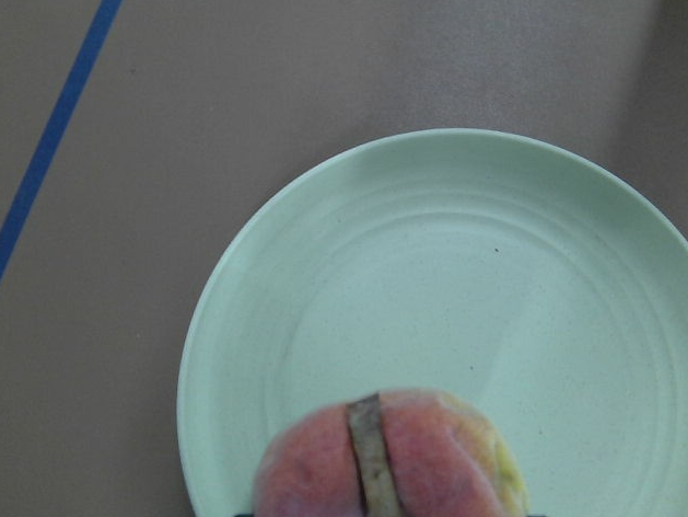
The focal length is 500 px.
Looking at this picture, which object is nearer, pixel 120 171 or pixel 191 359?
pixel 191 359

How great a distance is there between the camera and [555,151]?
21.7cm

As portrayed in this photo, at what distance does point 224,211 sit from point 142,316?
63mm

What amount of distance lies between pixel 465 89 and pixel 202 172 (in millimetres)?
134

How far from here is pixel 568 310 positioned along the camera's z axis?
0.228 metres

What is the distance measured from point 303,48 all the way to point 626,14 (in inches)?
6.27

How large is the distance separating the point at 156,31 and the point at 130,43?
0.047 ft

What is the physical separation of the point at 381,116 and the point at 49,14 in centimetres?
17.6

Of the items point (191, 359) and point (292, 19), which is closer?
point (191, 359)

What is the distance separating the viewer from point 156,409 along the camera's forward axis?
9.33 inches

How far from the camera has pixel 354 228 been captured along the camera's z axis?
23.0cm

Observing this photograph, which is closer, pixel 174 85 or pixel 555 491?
pixel 555 491

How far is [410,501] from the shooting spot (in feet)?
0.504

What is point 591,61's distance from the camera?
0.244 m

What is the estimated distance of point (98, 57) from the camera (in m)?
0.252

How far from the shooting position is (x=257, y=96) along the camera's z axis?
0.247 metres

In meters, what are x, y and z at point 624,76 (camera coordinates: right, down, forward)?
(0.136, -0.088, 0.243)

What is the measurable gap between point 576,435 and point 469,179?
4.83 inches

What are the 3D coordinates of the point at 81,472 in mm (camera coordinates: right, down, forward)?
(-123, 100, 236)

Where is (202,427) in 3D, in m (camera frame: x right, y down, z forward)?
(-0.058, 0.069, 0.207)

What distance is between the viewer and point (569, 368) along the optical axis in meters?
0.226
